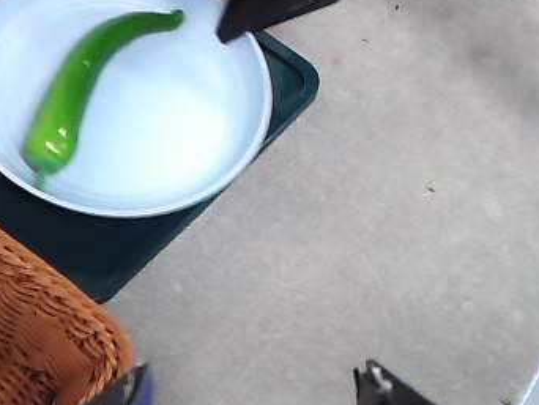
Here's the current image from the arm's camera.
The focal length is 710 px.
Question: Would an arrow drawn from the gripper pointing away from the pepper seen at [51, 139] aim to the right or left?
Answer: right

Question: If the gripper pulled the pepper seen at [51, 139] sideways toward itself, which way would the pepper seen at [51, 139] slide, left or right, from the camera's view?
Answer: right

